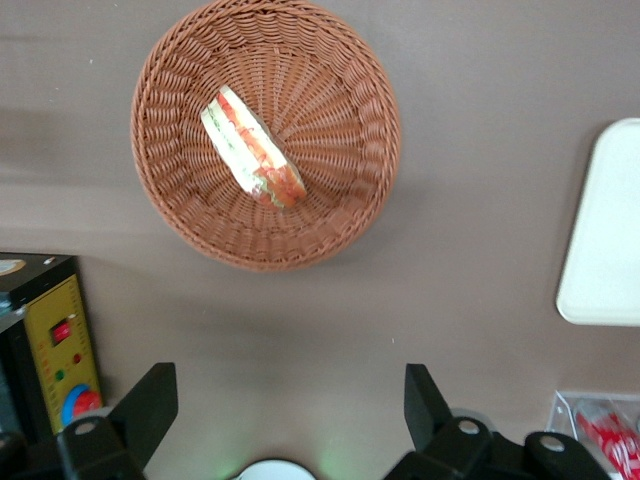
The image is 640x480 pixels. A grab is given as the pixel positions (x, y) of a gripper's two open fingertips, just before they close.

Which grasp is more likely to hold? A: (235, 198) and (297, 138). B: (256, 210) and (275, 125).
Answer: A

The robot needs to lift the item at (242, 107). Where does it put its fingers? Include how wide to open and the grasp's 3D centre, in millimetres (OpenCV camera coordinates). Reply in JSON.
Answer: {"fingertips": [[231, 196], [295, 136]], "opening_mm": 87, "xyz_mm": [-58, -76, 375]}

